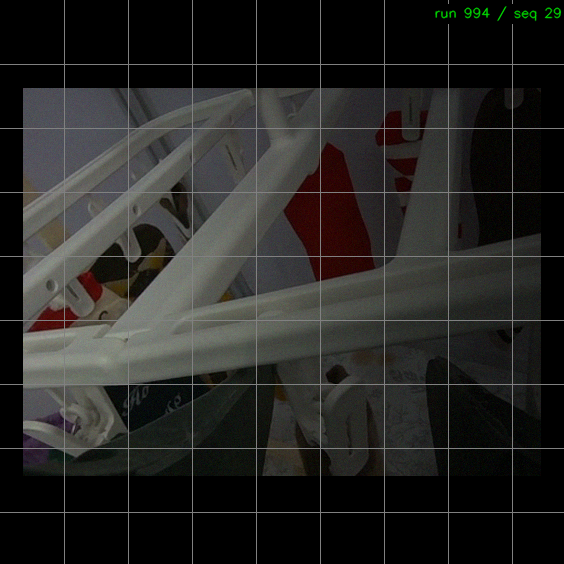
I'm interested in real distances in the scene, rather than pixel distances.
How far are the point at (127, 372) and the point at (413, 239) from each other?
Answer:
That's roughly 9.0 cm.
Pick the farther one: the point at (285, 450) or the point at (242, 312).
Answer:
The point at (285, 450) is the farther one.
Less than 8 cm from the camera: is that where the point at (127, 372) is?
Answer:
no
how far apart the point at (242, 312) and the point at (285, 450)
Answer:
About 59.1 cm apart.
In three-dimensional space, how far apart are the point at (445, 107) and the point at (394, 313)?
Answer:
Looks like 14.3 cm.
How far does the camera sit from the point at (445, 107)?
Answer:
Depth: 21.0 cm.
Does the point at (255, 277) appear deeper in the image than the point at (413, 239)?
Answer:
yes
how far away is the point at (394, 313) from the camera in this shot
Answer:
That's 10.6 cm.
